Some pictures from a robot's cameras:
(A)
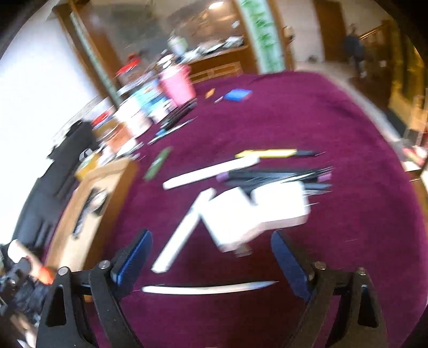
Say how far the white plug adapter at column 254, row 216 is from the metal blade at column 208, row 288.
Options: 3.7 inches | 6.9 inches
3.7 inches
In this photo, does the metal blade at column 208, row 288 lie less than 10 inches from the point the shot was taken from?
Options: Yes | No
Yes
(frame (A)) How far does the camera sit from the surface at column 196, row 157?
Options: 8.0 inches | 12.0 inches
12.0 inches
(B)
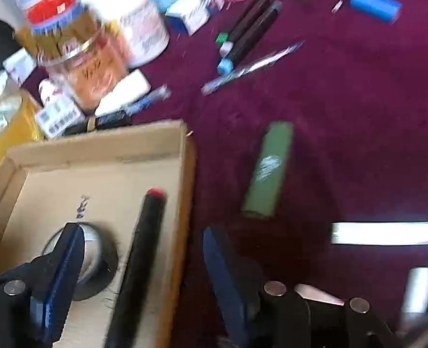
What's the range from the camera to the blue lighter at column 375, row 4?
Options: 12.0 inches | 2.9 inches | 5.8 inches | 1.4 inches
12.0 inches
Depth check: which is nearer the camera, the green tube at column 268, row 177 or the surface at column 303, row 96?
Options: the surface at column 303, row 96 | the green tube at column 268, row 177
the green tube at column 268, row 177
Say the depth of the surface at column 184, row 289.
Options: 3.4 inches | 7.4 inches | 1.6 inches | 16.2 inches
7.4 inches
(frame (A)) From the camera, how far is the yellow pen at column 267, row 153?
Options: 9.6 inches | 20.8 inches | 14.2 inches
9.6 inches
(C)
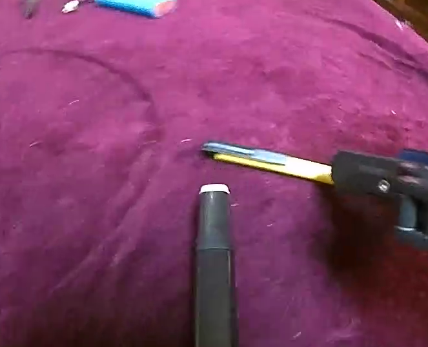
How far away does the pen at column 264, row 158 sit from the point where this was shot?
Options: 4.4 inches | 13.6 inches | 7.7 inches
7.7 inches
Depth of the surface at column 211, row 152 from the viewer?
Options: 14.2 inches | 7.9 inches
7.9 inches
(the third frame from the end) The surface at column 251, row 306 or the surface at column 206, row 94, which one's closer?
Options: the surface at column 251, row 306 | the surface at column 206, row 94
the surface at column 251, row 306
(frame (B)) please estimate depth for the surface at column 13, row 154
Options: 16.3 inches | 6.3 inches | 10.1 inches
10.1 inches
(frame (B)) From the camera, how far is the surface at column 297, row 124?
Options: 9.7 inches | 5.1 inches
9.7 inches
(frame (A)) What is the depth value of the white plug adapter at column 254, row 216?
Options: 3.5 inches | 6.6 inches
6.6 inches
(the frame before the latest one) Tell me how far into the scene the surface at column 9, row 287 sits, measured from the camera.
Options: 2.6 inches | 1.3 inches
2.6 inches
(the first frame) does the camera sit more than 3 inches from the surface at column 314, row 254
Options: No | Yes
Yes
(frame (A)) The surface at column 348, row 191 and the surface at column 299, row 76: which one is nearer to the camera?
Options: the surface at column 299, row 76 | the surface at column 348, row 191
the surface at column 348, row 191
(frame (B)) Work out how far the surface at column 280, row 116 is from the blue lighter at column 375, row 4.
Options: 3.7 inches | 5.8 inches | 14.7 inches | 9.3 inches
9.3 inches
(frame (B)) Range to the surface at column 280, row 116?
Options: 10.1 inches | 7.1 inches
10.1 inches
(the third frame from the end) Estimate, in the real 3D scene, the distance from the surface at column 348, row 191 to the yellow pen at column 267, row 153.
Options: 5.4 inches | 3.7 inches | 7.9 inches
5.4 inches
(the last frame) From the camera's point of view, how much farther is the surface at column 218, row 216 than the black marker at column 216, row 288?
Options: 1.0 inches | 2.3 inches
1.0 inches
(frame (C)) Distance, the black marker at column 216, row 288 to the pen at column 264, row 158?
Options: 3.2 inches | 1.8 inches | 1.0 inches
3.2 inches
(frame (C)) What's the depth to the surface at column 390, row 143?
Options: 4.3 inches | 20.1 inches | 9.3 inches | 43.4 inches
9.3 inches
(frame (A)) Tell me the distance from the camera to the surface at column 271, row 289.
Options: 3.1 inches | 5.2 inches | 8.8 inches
5.2 inches
